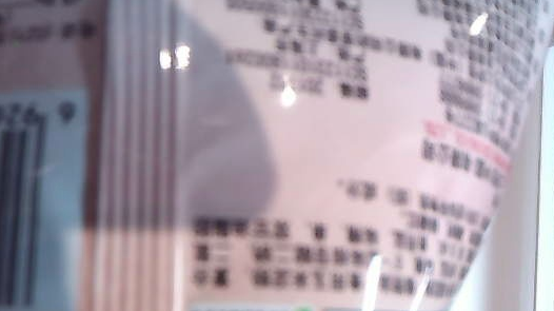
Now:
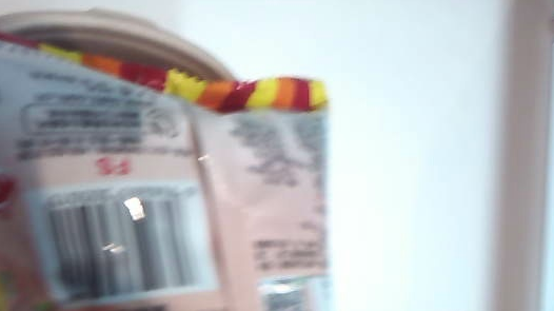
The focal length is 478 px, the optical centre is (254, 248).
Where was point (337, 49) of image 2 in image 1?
hidden
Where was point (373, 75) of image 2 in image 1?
hidden
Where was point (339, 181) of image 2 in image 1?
hidden
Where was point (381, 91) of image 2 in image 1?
hidden
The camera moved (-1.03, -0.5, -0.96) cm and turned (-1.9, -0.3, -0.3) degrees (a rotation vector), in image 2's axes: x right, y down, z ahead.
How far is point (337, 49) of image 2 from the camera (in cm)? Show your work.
In image 1: hidden, so can't triangulate
Depth ~ 28.9 cm
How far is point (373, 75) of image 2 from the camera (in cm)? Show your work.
In image 1: hidden, so can't triangulate
Depth ~ 31.0 cm
